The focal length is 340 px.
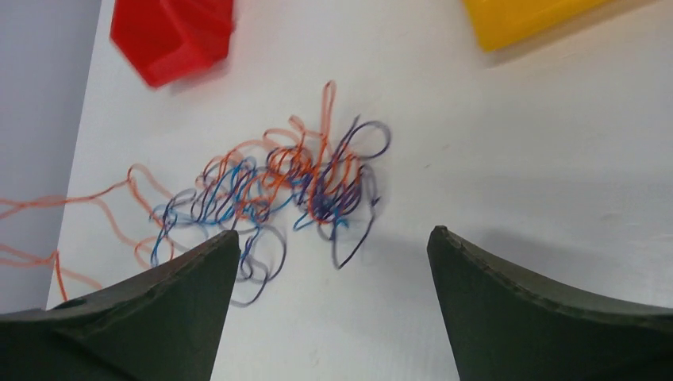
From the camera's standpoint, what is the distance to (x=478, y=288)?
96 millimetres

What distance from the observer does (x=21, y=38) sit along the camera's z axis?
60.8 centimetres

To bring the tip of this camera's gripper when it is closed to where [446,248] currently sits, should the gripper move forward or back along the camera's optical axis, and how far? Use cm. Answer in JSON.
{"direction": "back", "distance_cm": 2.5}

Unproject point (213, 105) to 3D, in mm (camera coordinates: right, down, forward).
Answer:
(-132, -94, 382)

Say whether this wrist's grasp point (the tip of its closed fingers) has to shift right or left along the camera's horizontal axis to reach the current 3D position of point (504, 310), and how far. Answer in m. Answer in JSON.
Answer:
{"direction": "right", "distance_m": 0.043}

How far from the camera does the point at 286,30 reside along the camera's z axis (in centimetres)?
33.0

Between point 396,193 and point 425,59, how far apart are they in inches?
3.84

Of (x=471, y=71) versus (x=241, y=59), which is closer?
(x=471, y=71)

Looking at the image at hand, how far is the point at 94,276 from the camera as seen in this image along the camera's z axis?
1.641 feet

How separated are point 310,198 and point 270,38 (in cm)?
17.7

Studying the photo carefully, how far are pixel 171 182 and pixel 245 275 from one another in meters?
0.174

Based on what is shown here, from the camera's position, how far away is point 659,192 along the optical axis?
160 mm

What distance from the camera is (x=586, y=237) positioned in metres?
0.174

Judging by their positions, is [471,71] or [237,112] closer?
[471,71]

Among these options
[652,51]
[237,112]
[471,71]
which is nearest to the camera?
[652,51]

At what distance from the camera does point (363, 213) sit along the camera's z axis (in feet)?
0.824

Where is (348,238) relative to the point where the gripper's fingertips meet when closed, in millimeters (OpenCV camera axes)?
(13, 19, 106)

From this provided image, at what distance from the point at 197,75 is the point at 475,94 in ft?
1.081

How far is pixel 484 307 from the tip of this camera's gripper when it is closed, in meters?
0.073

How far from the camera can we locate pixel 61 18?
650mm

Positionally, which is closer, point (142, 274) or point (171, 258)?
point (142, 274)

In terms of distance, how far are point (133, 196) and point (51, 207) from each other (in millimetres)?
318

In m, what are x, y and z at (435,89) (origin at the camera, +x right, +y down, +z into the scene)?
(0.071, -0.069, 0.234)

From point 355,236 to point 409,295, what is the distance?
5.7cm

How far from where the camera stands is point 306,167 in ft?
0.948

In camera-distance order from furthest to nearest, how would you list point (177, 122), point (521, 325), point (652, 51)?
point (177, 122) > point (652, 51) > point (521, 325)

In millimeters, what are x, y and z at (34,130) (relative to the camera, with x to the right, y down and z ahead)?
(-542, -107, 623)
